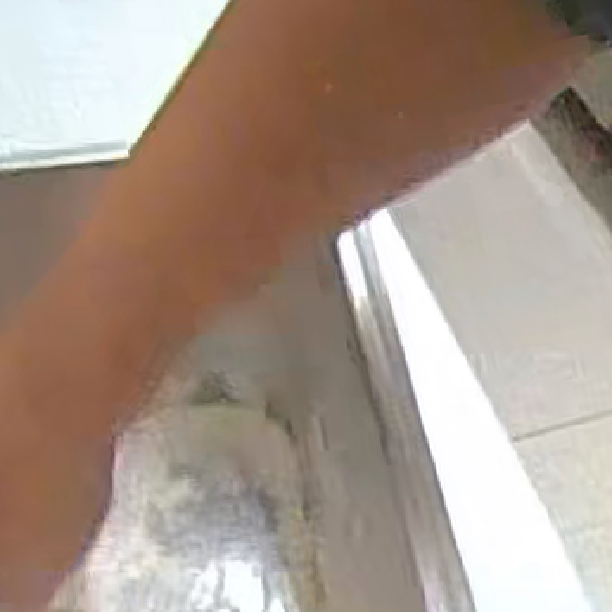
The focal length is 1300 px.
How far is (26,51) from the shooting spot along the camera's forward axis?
91.8 centimetres

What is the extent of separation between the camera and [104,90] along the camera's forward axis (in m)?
0.948

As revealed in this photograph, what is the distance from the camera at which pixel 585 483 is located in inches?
65.38

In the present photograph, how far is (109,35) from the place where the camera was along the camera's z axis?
0.913 metres

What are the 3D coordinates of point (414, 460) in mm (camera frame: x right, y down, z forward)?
(31, 44, 380)

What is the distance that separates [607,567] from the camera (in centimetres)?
161.1

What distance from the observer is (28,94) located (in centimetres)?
94.6

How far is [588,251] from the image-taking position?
5.912 feet

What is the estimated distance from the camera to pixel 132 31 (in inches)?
35.90

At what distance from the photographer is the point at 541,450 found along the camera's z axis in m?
1.689
